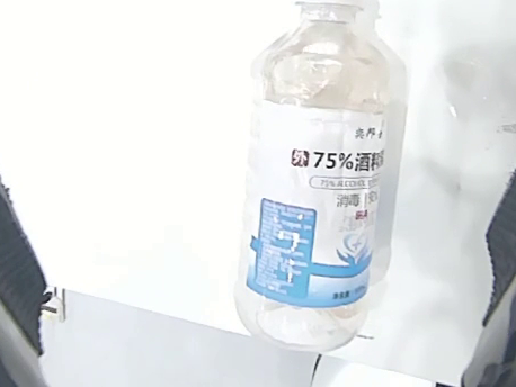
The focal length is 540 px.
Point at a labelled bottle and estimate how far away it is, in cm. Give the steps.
Position in the image: (320, 86)
Opposite edges: (250, 149), (383, 159)
Apparent size = sqrt((383 - 250)^2 + (159 - 149)^2) = 133 px
True size ≈ 5.8 cm
Distance from the camera = focal length * true size / apparent size = 540 * 5.8 / 133 = 23.5 cm
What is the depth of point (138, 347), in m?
1.075
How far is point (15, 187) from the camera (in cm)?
35.8
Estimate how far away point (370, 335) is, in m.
0.303
